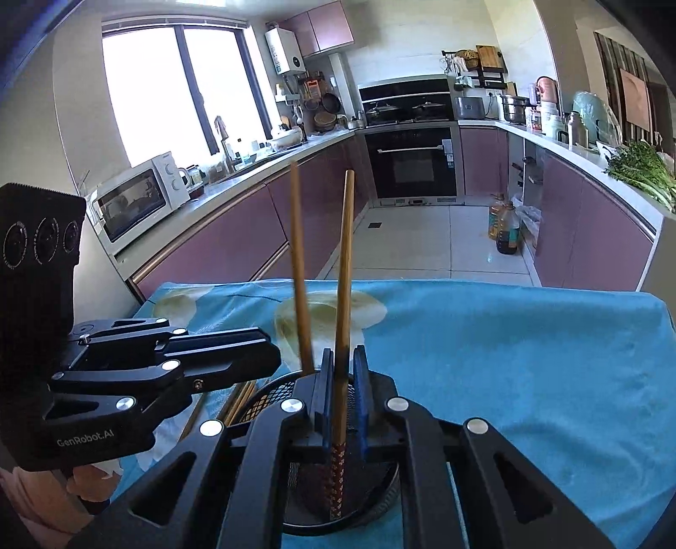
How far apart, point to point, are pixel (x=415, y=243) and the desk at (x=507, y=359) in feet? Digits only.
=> 5.5
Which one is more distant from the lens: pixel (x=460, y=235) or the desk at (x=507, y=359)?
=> pixel (x=460, y=235)
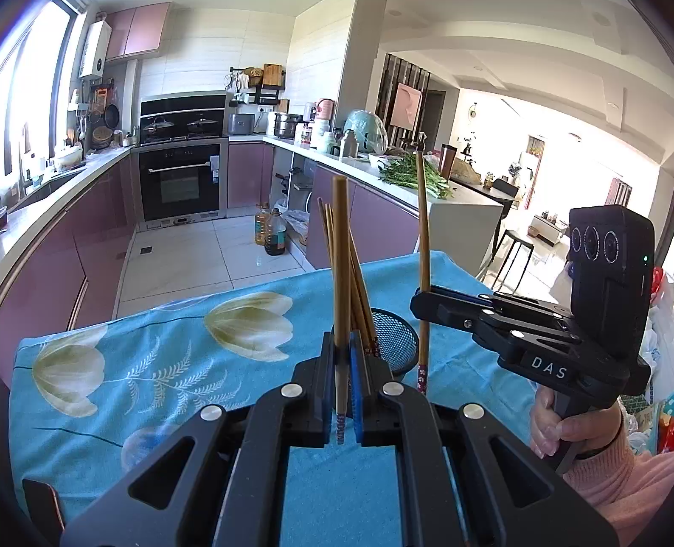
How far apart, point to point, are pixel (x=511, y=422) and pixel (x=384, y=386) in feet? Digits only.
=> 1.1
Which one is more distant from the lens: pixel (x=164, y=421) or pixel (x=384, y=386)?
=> pixel (x=164, y=421)
